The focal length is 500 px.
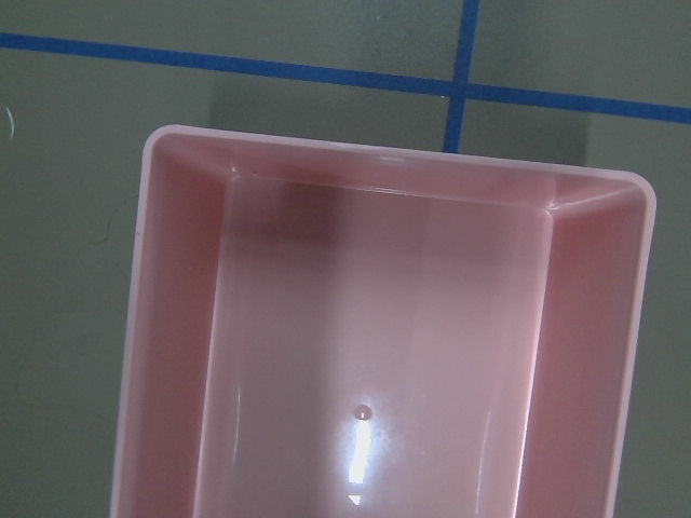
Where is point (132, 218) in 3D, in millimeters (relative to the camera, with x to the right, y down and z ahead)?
(-151, -27, 352)

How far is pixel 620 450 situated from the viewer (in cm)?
23.9

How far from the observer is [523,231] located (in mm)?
332

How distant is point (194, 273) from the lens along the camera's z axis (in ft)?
1.021

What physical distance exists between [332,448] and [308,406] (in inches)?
1.32

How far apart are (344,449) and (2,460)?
0.834 ft

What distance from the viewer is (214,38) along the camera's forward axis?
343mm

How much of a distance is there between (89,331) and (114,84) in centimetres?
17.6

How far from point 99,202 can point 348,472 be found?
0.844ft

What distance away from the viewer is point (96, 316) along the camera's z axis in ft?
1.170

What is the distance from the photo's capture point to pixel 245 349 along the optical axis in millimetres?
347

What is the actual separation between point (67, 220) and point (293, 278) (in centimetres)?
16.8

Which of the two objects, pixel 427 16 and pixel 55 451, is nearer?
pixel 427 16

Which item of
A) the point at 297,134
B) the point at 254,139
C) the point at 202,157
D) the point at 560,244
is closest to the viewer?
the point at 254,139

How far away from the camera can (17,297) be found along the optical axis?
0.360m

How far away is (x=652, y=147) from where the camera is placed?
0.327 m

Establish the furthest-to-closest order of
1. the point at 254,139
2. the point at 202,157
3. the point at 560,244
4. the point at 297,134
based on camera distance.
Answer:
1. the point at 297,134
2. the point at 560,244
3. the point at 202,157
4. the point at 254,139

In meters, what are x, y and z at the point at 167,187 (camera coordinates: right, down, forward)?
(-0.095, -0.037, 0.264)

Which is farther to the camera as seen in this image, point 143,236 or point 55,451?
point 55,451

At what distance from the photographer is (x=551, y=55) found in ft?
1.079

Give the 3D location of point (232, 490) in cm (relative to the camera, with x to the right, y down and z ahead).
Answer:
(-8.1, 16.5, 35.2)

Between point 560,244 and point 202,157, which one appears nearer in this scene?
point 202,157

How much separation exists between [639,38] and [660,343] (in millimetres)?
202
